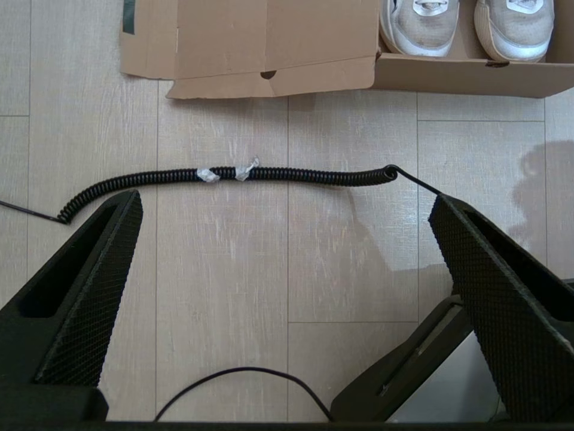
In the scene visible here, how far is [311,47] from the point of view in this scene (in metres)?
0.555

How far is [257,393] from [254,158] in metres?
0.378

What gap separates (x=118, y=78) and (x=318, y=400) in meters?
0.614

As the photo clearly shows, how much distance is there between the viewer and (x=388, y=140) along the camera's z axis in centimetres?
64.8

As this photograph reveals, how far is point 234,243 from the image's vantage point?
2.037ft

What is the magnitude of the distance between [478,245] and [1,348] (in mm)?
115

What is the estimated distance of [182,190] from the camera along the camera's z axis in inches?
24.28

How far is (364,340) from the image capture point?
63.3 cm

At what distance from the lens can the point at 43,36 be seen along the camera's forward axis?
0.605 meters

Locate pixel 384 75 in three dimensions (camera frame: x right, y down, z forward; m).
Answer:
(0.142, -0.205, 0.584)

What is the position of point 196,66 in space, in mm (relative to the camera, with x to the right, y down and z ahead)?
(-145, -238, 611)

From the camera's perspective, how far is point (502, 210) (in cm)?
65.9

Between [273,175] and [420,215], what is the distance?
0.808ft

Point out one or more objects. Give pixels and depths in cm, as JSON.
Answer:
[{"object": "box", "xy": [470, 75], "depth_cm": 57.3}]

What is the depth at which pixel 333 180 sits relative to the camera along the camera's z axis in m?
0.609
